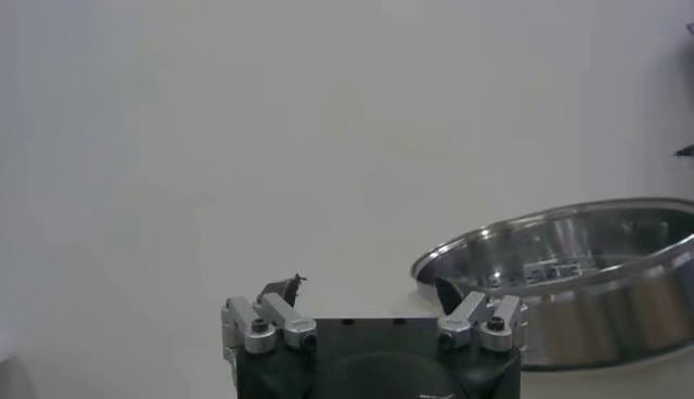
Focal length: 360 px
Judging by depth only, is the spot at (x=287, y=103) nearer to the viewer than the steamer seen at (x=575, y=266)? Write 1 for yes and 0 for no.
0
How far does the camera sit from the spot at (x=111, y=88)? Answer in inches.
24.3in
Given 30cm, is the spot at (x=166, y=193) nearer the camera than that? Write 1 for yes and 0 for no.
0
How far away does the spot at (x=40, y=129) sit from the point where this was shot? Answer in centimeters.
60.1cm
